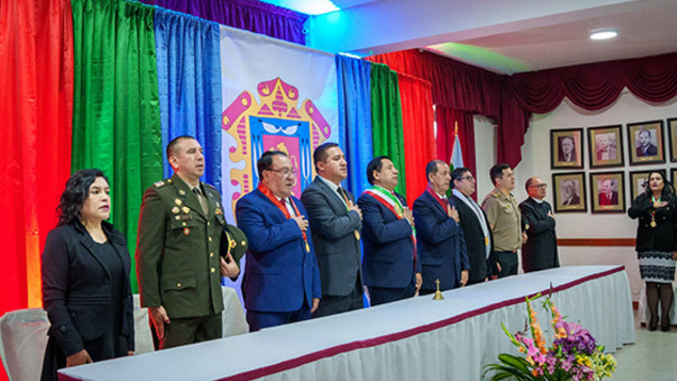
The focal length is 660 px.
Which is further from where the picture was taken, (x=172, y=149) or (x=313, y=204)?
(x=313, y=204)

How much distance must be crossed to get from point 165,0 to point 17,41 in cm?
125

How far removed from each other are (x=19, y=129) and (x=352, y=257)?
1843 mm

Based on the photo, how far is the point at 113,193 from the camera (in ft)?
12.3

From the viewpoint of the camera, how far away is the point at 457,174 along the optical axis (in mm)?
5069

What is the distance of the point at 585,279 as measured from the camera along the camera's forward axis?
14.1ft

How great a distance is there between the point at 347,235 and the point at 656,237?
3.64 meters

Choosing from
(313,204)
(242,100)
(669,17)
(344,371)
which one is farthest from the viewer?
(669,17)

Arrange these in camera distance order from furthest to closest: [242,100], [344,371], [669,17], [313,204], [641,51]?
[641,51] > [669,17] > [242,100] > [313,204] > [344,371]

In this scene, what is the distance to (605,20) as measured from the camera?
20.2ft

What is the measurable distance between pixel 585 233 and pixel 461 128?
2.09 m

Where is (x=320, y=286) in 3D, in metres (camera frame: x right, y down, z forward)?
(-0.09, 0.49, 3.37)

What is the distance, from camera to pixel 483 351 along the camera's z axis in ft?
9.97

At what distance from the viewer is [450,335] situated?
9.17ft

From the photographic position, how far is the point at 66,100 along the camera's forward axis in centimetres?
356

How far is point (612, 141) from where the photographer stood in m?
8.09

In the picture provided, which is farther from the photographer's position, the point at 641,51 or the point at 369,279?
the point at 641,51

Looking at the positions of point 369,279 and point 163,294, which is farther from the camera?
point 369,279

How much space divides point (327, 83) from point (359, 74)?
19.1 inches

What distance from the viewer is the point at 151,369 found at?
2.00 m

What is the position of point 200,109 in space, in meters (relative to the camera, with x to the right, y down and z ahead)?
(-0.89, -0.52, 4.28)

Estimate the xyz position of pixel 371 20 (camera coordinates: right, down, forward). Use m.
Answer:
(0.28, -1.43, 5.60)

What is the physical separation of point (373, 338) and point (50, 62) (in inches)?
91.7
